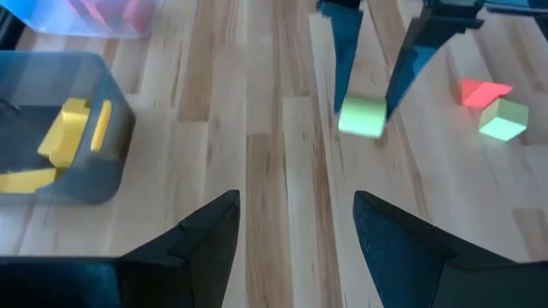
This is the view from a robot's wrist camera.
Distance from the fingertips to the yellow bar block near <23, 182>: 311 mm.
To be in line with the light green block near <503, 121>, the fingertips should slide 227 mm to the right.
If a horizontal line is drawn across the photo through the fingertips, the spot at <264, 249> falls below it.
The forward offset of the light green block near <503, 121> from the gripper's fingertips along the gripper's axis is 187 mm.
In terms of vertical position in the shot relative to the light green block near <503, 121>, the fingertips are further down.
